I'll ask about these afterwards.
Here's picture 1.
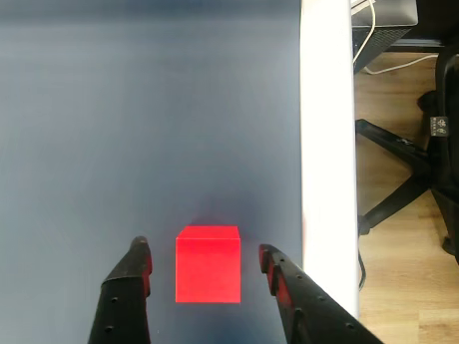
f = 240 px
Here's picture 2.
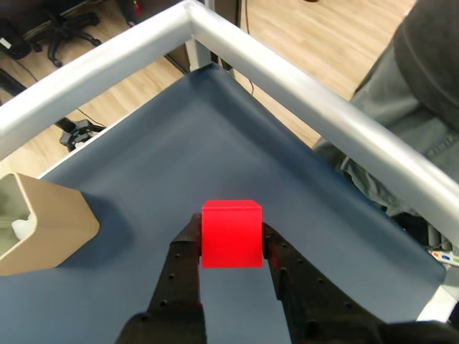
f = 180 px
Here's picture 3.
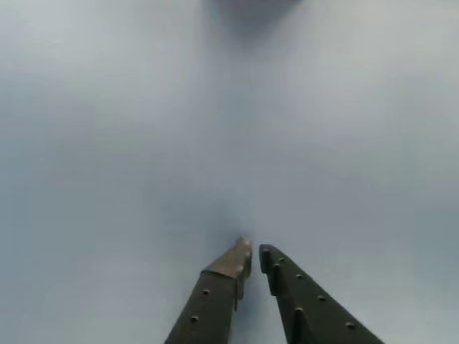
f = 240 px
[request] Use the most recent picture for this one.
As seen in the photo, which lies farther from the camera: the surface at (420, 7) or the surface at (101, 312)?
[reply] the surface at (420, 7)
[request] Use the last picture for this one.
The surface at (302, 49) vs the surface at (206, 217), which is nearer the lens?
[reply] the surface at (206, 217)
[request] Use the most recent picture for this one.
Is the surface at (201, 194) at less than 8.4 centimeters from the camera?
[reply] no
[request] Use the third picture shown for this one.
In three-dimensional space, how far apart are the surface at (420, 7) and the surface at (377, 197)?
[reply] 14.5 centimeters
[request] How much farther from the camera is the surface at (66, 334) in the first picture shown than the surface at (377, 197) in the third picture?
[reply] 4.7 centimeters
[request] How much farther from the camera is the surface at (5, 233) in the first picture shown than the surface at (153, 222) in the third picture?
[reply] 5.6 centimeters
